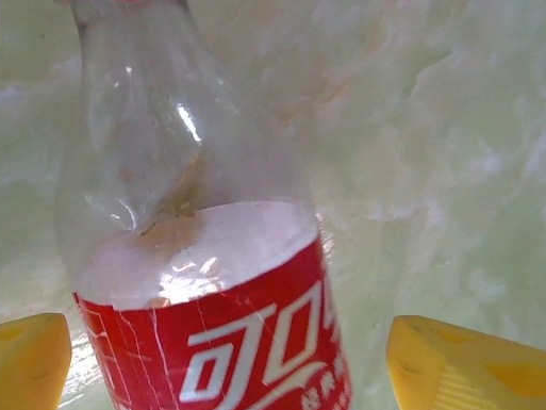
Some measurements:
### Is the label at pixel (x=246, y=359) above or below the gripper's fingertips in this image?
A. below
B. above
A

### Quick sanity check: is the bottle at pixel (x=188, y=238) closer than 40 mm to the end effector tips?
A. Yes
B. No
A

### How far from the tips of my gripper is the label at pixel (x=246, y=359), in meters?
0.016 m

